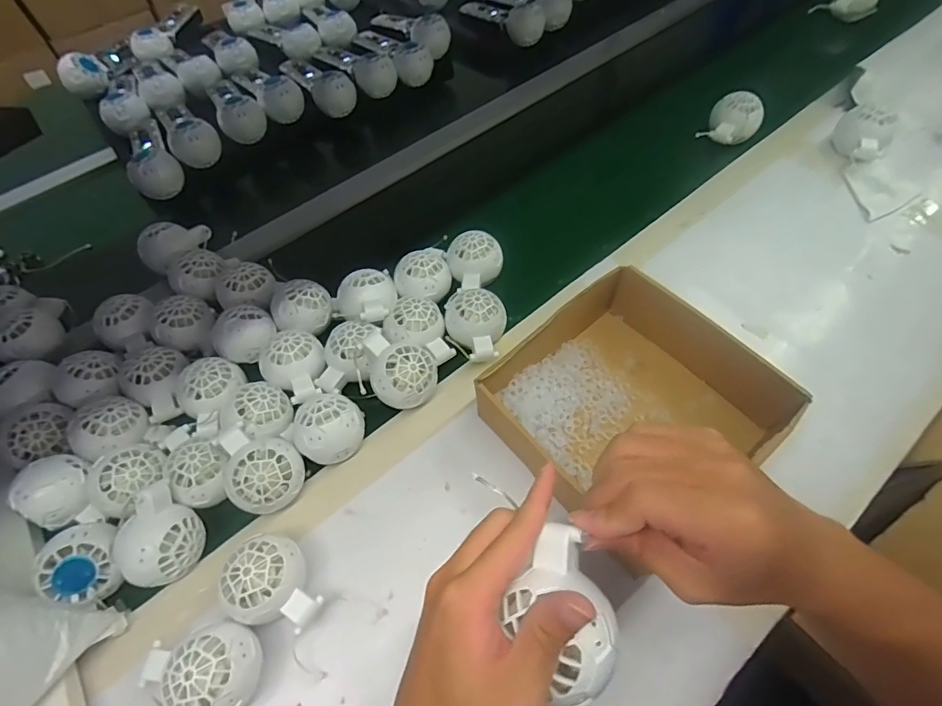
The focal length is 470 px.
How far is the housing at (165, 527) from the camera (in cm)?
39.5
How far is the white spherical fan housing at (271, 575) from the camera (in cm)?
37.4
